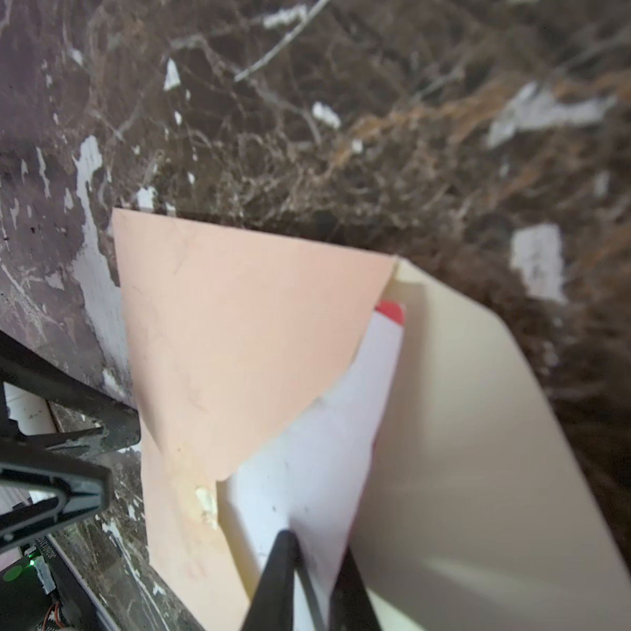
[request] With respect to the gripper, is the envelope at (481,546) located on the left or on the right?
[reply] right
